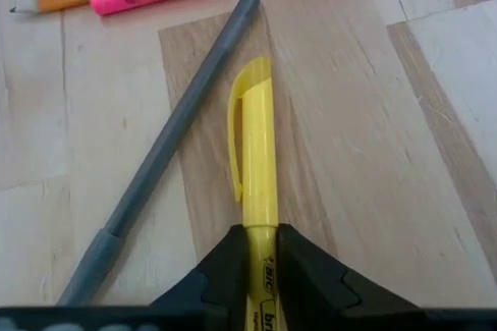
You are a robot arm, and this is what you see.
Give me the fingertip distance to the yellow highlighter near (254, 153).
The fingertips are 0.031m from the yellow highlighter near (254, 153).
